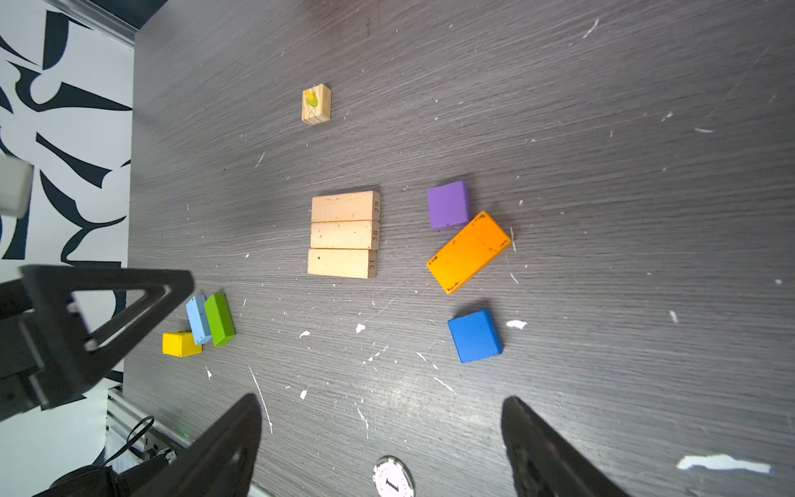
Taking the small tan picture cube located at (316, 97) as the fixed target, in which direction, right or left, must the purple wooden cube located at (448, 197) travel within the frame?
left

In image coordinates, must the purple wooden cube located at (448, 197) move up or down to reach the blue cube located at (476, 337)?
down

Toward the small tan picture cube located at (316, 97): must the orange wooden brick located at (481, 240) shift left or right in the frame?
left

